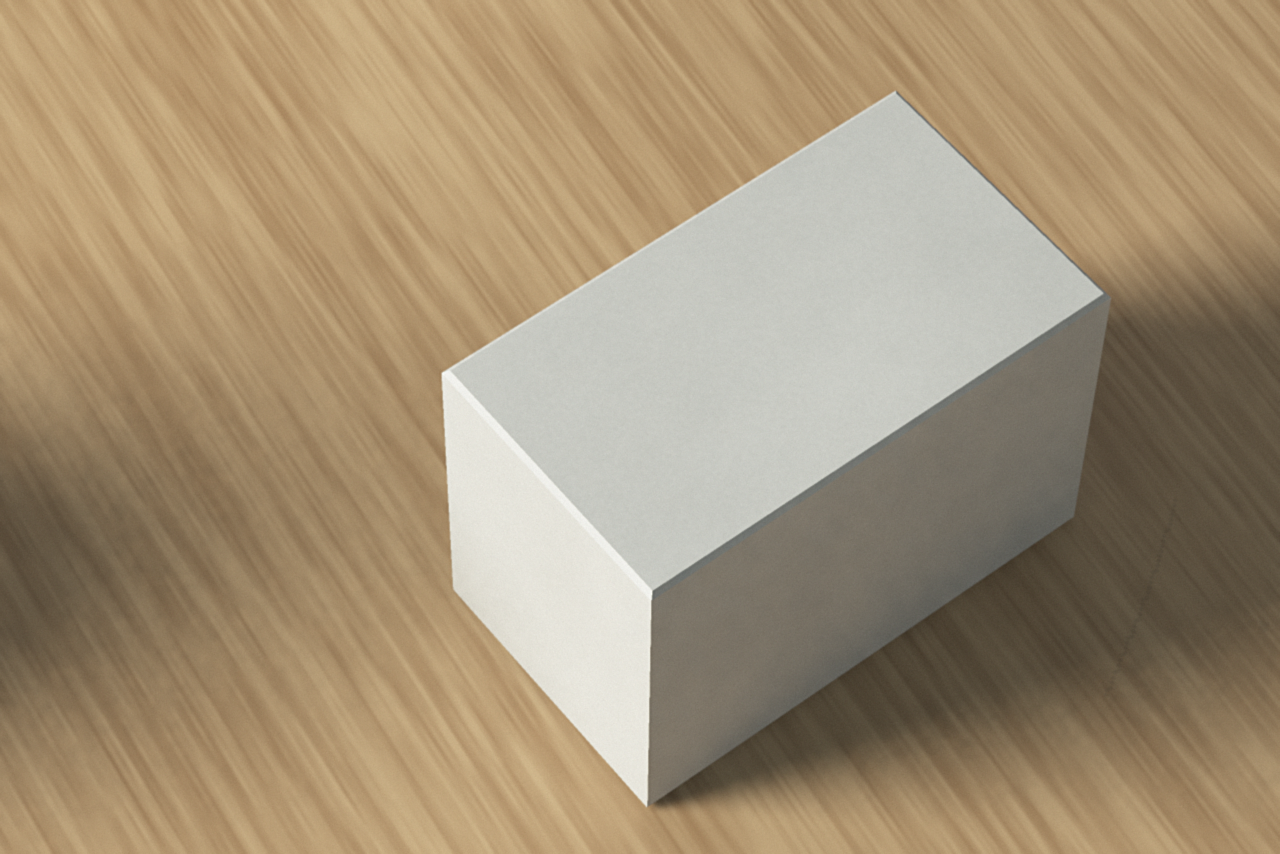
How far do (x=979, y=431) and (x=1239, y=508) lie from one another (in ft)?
0.21

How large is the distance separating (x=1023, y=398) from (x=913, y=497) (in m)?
0.02

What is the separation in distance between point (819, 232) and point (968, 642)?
7.1 cm

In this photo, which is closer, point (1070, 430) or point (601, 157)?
point (1070, 430)

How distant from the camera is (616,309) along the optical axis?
1.936ft

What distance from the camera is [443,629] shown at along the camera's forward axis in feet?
2.06

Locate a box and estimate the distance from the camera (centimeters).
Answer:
[770,442], 57.8 centimeters

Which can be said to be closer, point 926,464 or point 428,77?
point 926,464

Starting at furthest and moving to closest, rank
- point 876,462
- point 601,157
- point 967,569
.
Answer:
point 601,157 > point 967,569 > point 876,462

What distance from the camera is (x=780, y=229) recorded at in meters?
0.60

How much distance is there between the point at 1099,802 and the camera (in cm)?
61.3

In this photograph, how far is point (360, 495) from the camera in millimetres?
642

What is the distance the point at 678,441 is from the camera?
578 mm

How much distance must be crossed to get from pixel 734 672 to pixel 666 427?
4.1cm

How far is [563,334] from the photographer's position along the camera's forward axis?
0.59 meters

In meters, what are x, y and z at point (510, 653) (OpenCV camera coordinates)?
(-0.019, 0.034, 0.625)

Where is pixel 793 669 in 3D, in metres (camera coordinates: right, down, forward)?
(0.022, 0.035, 0.611)

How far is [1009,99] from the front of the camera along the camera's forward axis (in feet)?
2.25
